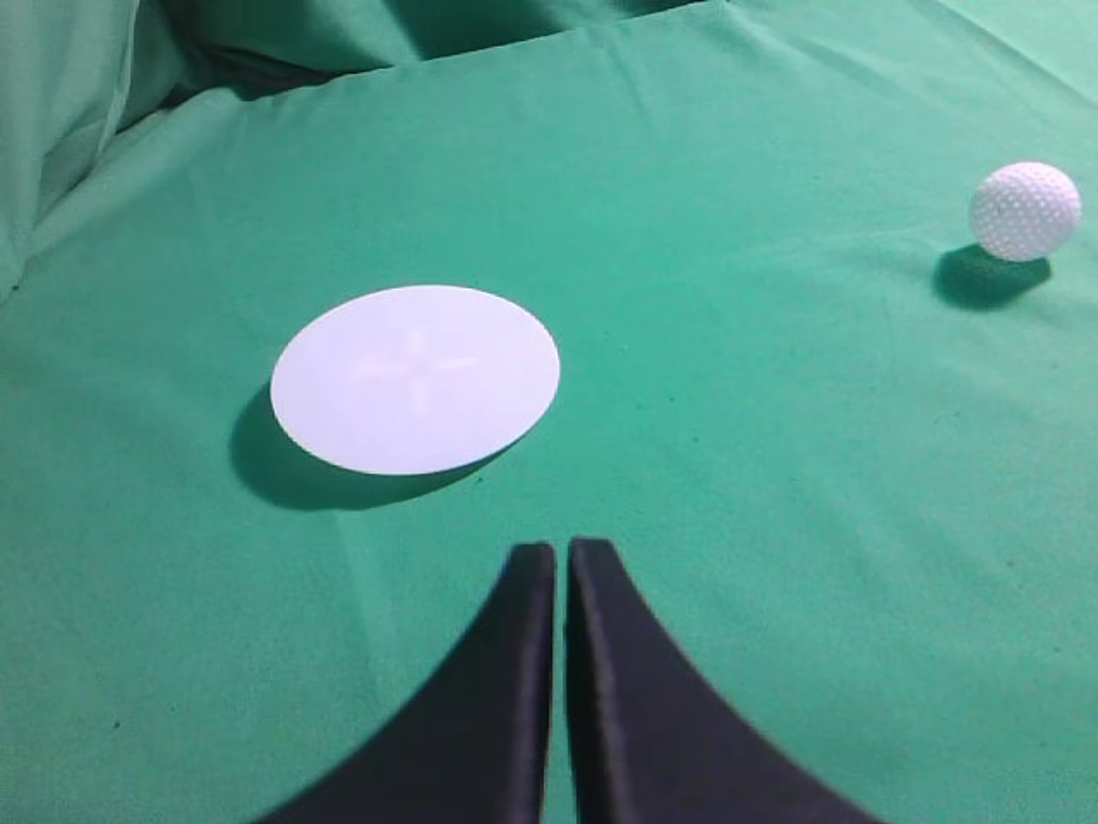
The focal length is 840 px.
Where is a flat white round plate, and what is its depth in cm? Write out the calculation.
Pixel: (416, 380)
Endpoints: (271, 380), (558, 380)
Size in pixels = 558 - 271 = 287 px
Physical size ≈ 11.8 cm
Depth = focal length × physical size / size in pixels = 840 × 11.8 / 287 = 34.5 cm
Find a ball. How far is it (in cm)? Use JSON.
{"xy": [1025, 210], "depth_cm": 33.4}
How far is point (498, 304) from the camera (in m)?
0.381
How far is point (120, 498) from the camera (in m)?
0.331
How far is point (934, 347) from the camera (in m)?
0.326
